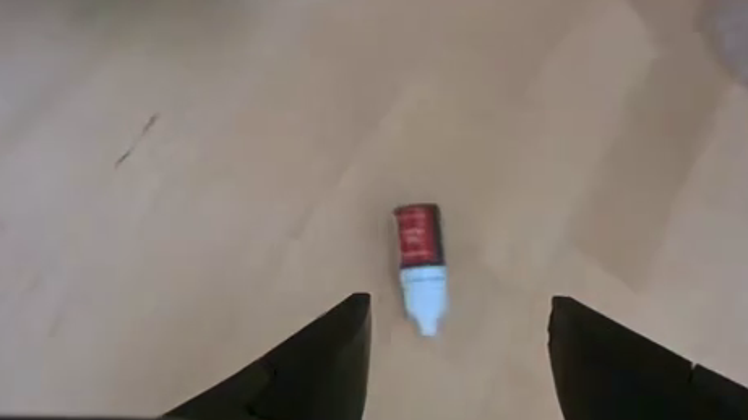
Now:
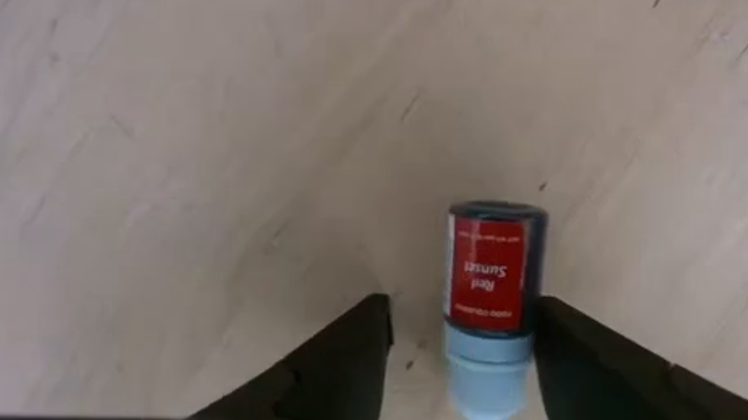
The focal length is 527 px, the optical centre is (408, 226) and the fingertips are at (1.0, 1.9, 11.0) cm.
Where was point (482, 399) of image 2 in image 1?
[422, 304]
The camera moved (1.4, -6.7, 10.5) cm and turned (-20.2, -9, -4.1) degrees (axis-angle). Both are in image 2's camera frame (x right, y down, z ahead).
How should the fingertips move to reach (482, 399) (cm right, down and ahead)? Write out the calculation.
Match in image 1: (422, 304)
Lens distortion: small
Without the rotation = (422, 304) rotated by (20.2, 9, 4.1) degrees = (508, 120)
Parallax in y = 120 - 399 = -279 px
Pixels from centre = 120 - 226 = -106 px
Depth = (focal length * move down - pixels from centre * move ahead) / parallax = (527 * (-6.7) - (-106) * 10.5) / (-279) = (-3530.9 - (-1113)) / (-279) = -2417.9 / (-279) = 8.7 cm
Right of the camera = (x - centre x) * depth / focal length = (482 - 408) * 8.7 / 527 = 1.2 cm
Down from the camera = (y - centre y) * depth / focal length = (399 - 226) * 8.7 / 527 = 2.9 cm
Offset = (right, down, depth) - fingertips = (1.2, 2.9, 8.7) - (1.0, 1.9, 11.0) = (0.2, 1.0, -2.3) cm
Would the fingertips close on that exact spot? yes
